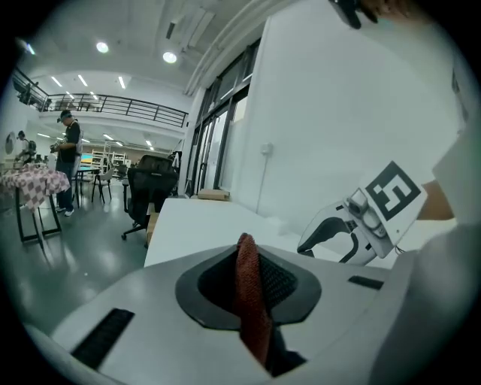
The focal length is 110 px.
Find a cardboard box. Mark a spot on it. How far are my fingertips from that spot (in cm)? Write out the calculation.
Where the fingertips would meet: pixel (249, 243), depth ~ 11.0 cm
Cardboard box: pixel (204, 194), depth ~ 102.4 cm
Ahead = object depth - fingertip depth = 102.4 - 11.0 = 91.4 cm
Right of the fingertips ~ -35.4 cm
Down from the fingertips ~ -2.1 cm
Distance = sqrt(ahead**2 + right**2 + down**2) = sqrt(91.4**2 + (-35.4)**2 + (-2.1)**2) = 98.0 cm
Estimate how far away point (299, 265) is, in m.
0.061
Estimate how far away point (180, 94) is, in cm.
344.6
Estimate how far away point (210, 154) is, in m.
2.393
